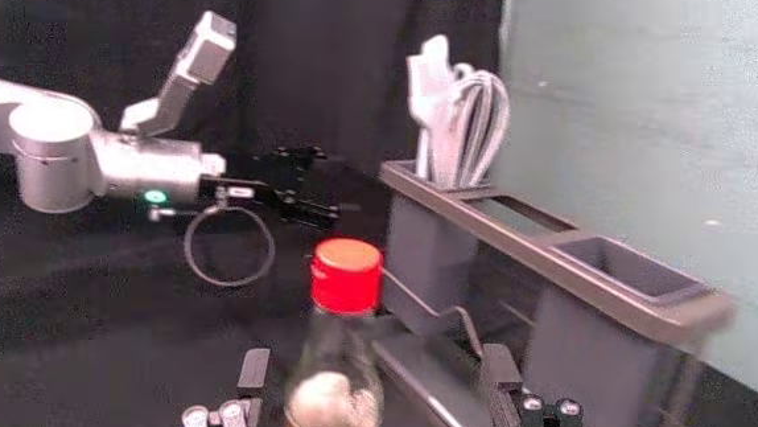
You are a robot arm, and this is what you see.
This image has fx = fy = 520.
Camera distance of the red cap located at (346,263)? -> 22.1 cm.
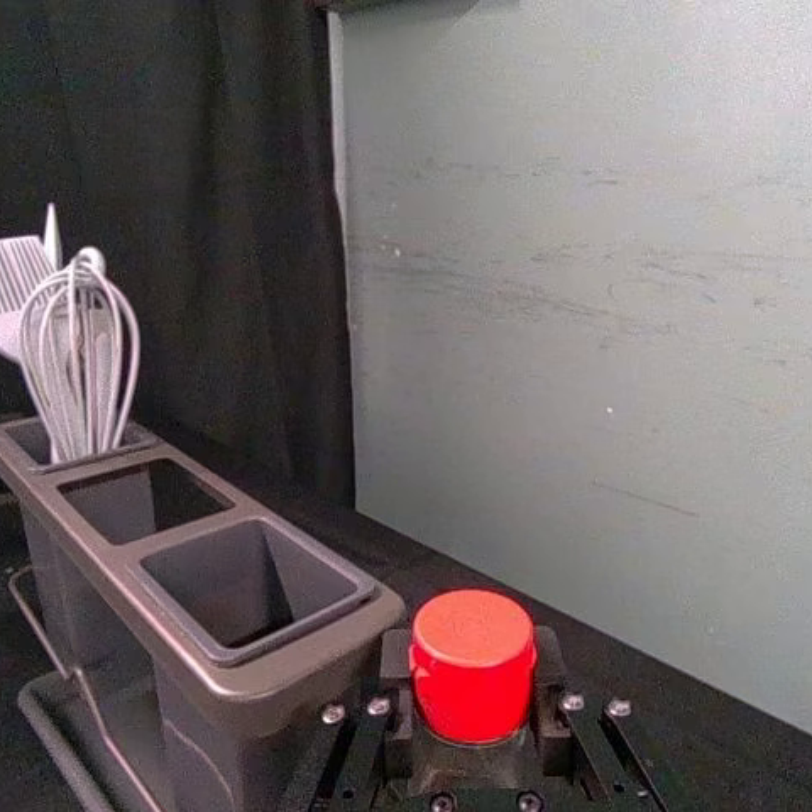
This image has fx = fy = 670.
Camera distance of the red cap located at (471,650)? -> 13.0 cm.
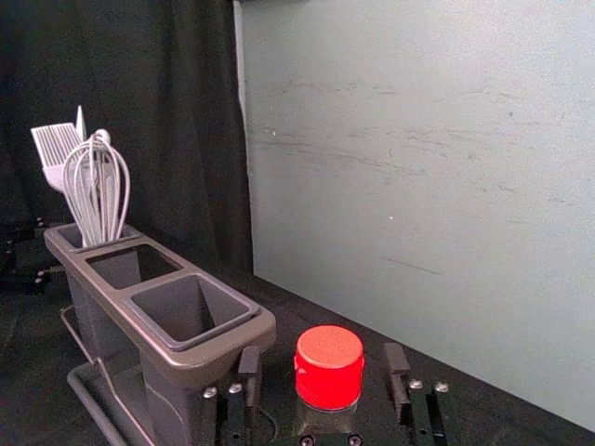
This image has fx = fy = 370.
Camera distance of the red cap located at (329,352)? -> 13.4 cm.
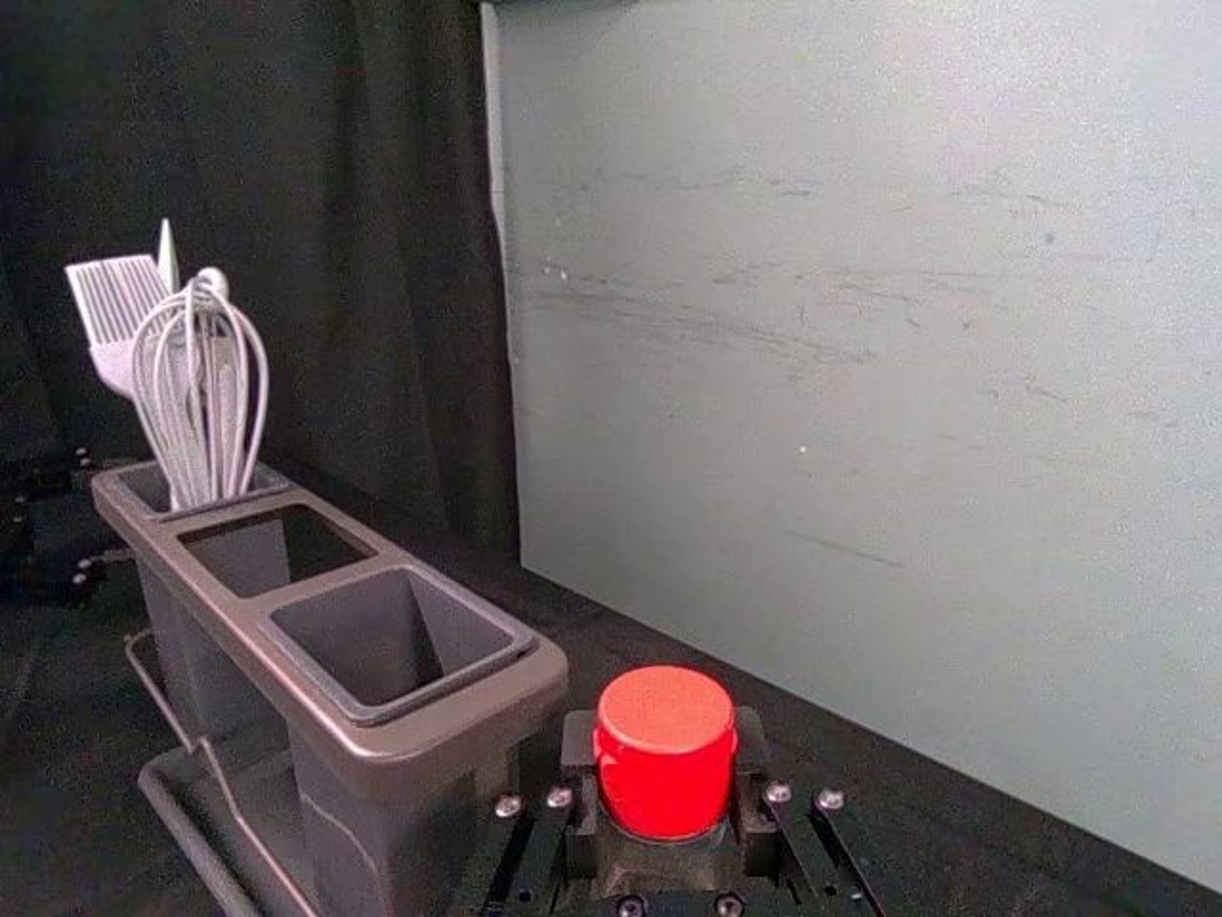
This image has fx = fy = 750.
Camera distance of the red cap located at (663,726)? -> 13.2 cm.
